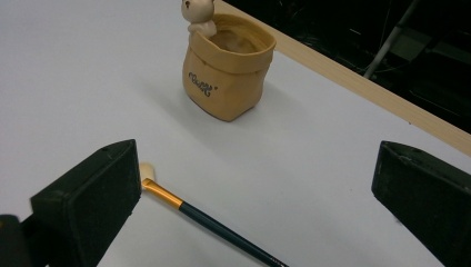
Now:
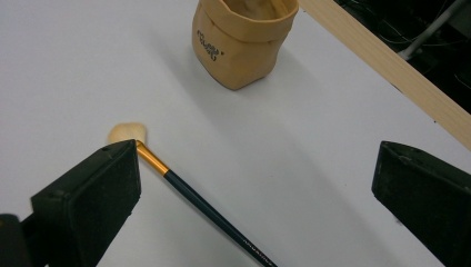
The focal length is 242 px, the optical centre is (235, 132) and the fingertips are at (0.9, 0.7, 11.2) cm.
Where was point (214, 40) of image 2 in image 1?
[207, 78]
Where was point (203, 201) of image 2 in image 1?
[223, 227]
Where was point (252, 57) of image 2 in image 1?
[243, 87]
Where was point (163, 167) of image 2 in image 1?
[177, 199]
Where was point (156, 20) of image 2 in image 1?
[146, 72]
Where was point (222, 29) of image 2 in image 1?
[214, 66]
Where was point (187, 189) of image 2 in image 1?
[204, 217]
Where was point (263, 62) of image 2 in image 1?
[253, 92]
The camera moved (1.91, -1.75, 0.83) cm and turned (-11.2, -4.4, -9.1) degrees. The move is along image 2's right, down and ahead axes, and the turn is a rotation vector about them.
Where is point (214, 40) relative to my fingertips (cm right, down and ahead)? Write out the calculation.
Match in image 1: (207, 78)
Lens distortion: small
Without the rotation = (207, 78) rotated by (11.2, 4.4, 9.1) degrees = (238, 23)
Disparity in x = 238 - 214 = 24 px
Pixels from centre = 238 - 235 = 3 px
Depth = (focal length · move right - pixels from centre · move ahead) / disparity = (242 · 1.91 - 3 · 0.83) / 24 = (462.22 - 2.49) / 24 = 459.73 / 24 = 19.2 cm
Right of the camera = (x - centre x) · depth / focal length = (214 - 235) · 19.2 / 242 = -1.7 cm
Down from the camera = (y - centre y) · depth / focal length = (40 - 132) · 19.2 / 242 = -7.3 cm
Offset = (right, down, depth) - fingertips = (-1.7, -7.3, 19.2) - (0.9, 0.7, 11.2) = (-2.6, -8.0, 8.0) cm
Between the fingers? no
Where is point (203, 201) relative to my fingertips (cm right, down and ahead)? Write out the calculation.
Match in image 1: (223, 227)
Lens distortion: small
Without the rotation = (223, 227) rotated by (11.2, 4.4, 9.1) degrees = (231, 174)
Disparity in x = 231 - 203 = 28 px
Pixels from centre = 231 - 235 = -4 px
Depth = (focal length · move right - pixels from centre · move ahead) / disparity = (242 · 1.91 - (-4) · 0.83) / 28 = (462.22 - (-3.32)) / 28 = 465.54 / 28 = 16.6 cm
Right of the camera = (x - centre x) · depth / focal length = (203 - 235) · 16.6 / 242 = -2.2 cm
Down from the camera = (y - centre y) · depth / focal length = (201 - 132) · 16.6 / 242 = 4.7 cm
Offset = (right, down, depth) - fingertips = (-2.2, 4.7, 16.6) - (0.9, 0.7, 11.2) = (-3.1, 4.0, 5.4) cm
Between the fingers? no
